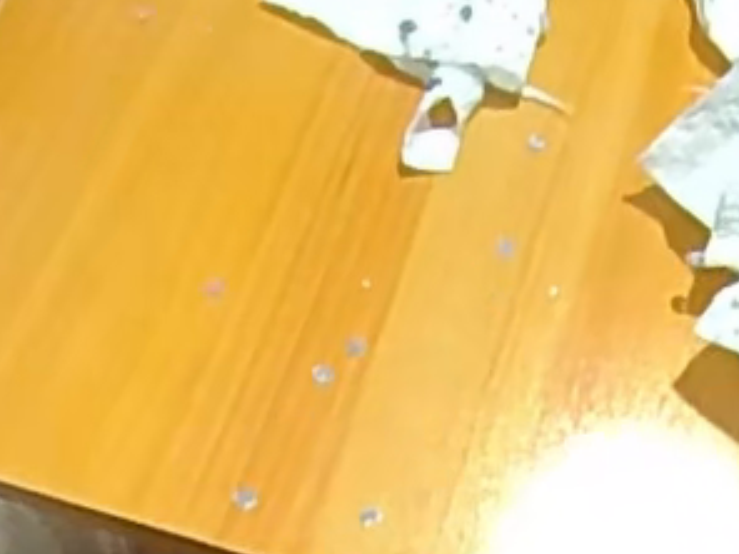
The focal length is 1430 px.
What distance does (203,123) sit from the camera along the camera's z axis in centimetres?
45.2

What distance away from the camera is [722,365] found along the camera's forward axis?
15.91 inches

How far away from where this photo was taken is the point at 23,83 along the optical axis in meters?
0.461

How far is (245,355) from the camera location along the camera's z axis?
0.412 meters

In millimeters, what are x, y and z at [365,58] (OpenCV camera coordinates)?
(-1, -70, 463)

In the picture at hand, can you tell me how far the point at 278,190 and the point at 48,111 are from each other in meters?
0.078

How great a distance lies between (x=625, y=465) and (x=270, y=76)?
0.169 meters

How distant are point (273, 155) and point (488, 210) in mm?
69

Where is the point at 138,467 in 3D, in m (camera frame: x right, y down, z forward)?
(-0.063, 0.052, 0.393)

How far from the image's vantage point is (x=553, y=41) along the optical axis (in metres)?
0.469

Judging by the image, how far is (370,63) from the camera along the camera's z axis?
0.463 metres

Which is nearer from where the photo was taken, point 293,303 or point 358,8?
point 293,303

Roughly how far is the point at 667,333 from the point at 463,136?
0.091m

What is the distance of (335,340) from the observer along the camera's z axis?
0.413m

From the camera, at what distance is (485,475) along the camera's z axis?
39.2cm

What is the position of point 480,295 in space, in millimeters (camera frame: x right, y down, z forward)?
(33, 6, 419)

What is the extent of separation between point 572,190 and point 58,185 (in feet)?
0.514

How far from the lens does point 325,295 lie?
0.421 meters

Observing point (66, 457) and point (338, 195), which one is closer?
point (66, 457)

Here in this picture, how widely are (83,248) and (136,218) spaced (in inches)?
0.71
